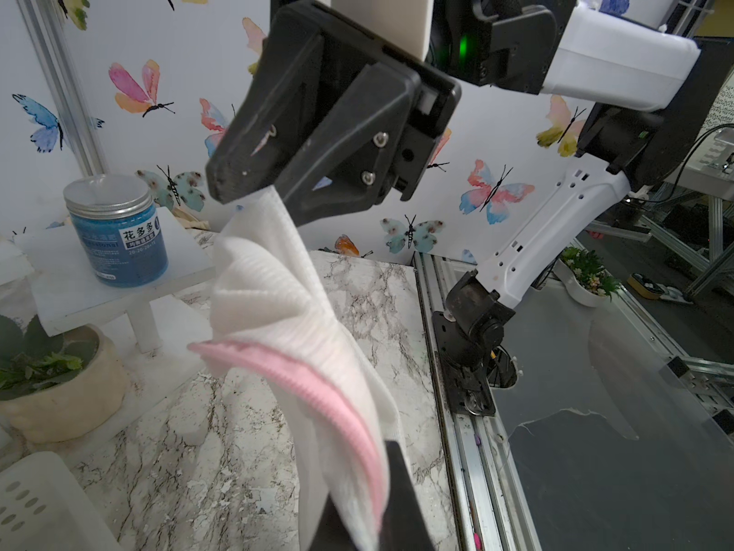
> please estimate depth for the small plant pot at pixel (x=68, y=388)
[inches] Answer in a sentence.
The camera is separated from the small plant pot at pixel (x=68, y=388) by 11.3 in.
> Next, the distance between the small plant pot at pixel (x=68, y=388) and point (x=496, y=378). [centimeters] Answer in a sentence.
The estimated distance from point (x=496, y=378) to the small plant pot at pixel (x=68, y=388) is 54.6 cm.
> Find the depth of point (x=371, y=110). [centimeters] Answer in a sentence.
From the viewpoint of this photo, point (x=371, y=110) is 11.2 cm away.
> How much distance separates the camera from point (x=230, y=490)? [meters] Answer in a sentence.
The depth of point (x=230, y=490) is 0.331 m.
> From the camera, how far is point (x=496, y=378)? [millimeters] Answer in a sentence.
Measured from the camera, point (x=496, y=378) is 509 mm away.
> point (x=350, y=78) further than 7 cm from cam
yes
